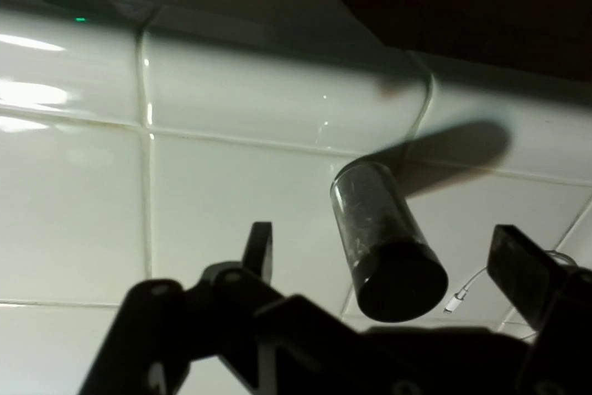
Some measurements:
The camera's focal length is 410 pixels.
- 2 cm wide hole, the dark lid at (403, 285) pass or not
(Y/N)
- N
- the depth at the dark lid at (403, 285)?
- 0.193 m
